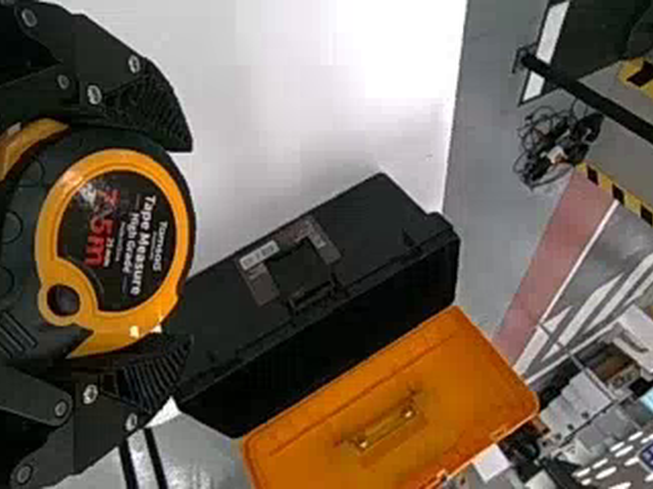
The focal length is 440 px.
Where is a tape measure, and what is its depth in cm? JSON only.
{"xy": [98, 219], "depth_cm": 13.4}
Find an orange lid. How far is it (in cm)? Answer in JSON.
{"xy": [392, 426], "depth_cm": 59.1}
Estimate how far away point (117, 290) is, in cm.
14.3
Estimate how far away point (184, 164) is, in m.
0.432
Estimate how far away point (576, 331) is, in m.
6.711
